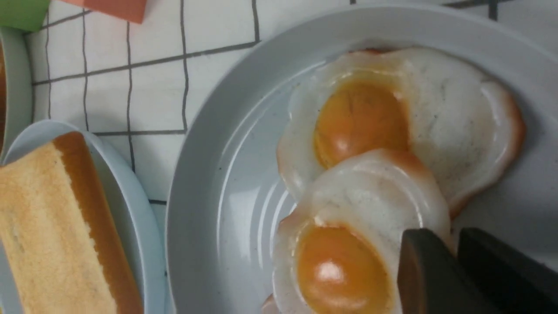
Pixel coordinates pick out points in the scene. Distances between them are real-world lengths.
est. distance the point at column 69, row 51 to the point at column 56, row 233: 12 cm.
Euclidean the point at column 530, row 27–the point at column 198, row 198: 15 cm.
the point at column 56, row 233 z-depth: 24 cm.
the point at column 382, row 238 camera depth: 13 cm.
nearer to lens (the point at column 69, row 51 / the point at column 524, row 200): The point at column 524, row 200.
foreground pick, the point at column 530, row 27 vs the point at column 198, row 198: The point at column 530, row 27.
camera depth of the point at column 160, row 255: 22 cm.
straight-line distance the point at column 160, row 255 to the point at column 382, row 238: 14 cm.
